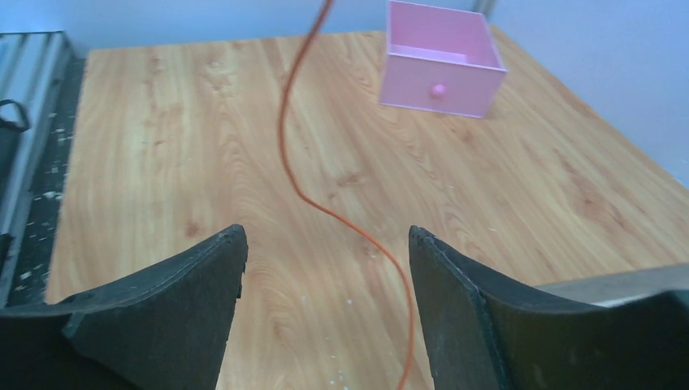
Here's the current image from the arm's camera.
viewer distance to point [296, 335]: 27.9 cm
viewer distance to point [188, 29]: 54.6 cm
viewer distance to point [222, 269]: 11.8 cm
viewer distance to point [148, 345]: 7.4 cm
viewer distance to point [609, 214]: 39.8 cm
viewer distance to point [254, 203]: 35.6 cm
